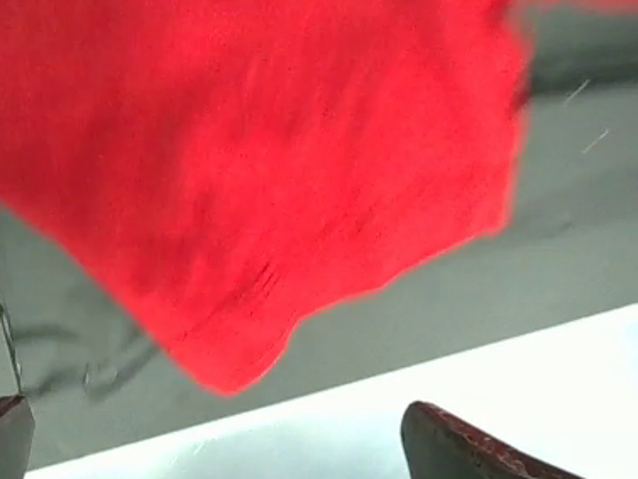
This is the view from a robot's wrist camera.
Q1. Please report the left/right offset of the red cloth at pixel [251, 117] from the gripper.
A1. 10 mm to the right

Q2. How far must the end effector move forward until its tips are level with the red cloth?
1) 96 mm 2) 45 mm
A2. 1) 96 mm

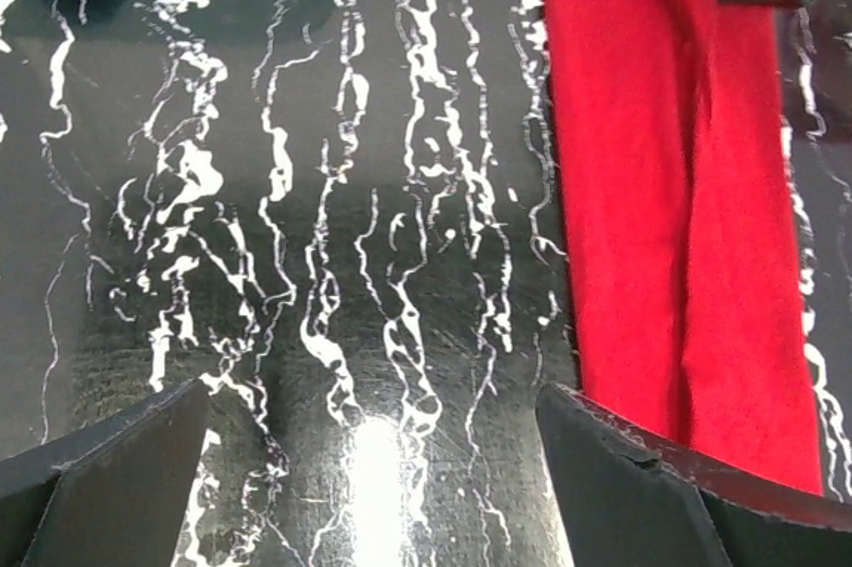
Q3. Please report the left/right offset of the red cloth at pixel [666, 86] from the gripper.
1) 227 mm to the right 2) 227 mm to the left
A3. 1) 227 mm to the right

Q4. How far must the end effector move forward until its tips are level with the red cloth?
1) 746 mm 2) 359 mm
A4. 2) 359 mm

